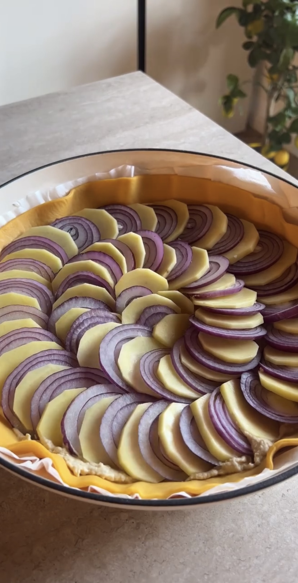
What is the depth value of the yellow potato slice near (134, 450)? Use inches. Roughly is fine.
21 inches.
